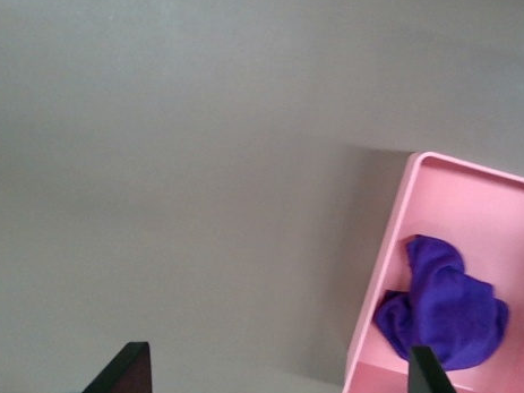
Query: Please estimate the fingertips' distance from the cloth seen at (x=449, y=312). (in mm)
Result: ~419 mm
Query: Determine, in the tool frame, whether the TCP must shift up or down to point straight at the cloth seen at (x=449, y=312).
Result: down
